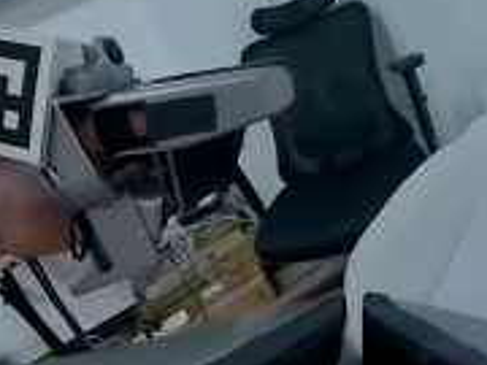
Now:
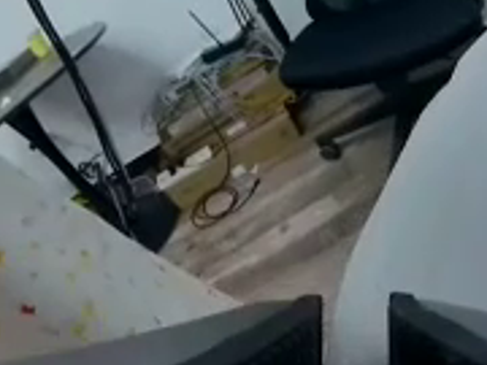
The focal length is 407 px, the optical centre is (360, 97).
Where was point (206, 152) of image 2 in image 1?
[183, 316]
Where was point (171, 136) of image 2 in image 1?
[148, 299]
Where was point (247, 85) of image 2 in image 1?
[223, 246]
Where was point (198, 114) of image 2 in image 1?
[175, 277]
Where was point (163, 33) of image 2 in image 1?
hidden
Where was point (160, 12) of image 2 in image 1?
hidden
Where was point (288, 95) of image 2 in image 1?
[262, 262]
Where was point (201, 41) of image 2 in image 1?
hidden
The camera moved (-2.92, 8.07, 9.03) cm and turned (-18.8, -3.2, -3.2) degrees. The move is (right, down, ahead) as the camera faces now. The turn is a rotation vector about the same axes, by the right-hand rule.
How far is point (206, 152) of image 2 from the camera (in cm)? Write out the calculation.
Match in image 1: (183, 316)
Lens distortion: too large to triangulate
Depth by eye: about 139.4 cm
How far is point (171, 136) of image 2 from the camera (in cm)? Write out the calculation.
Match in image 1: (148, 299)
Lens distortion: too large to triangulate
Depth by eye: about 138.4 cm
